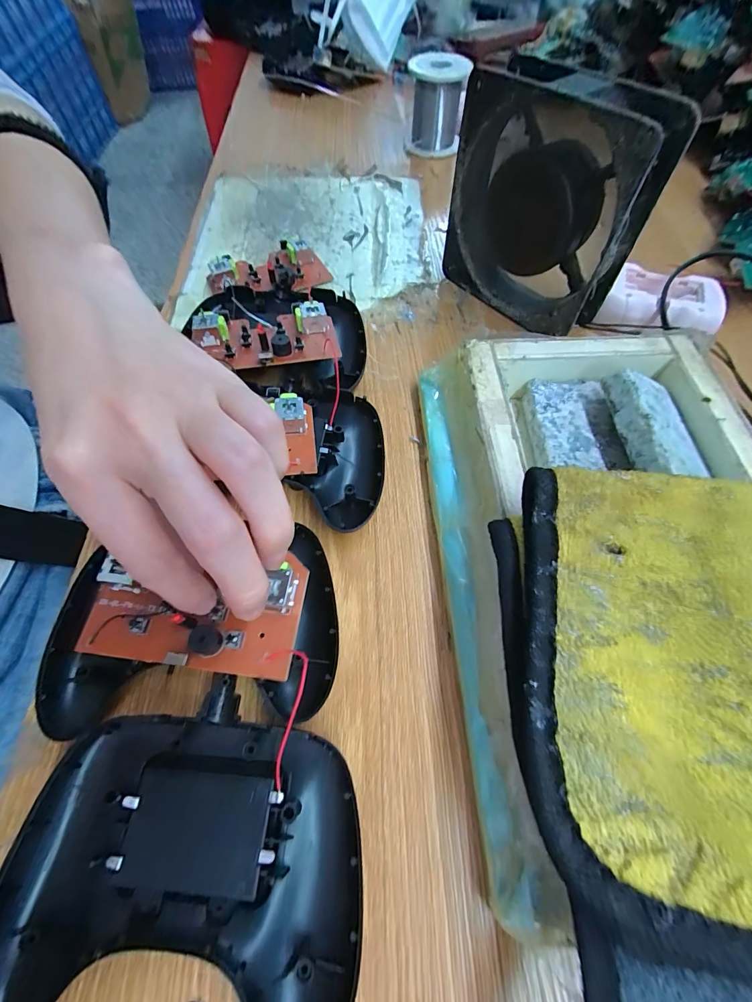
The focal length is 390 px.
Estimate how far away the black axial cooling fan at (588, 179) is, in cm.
25.7
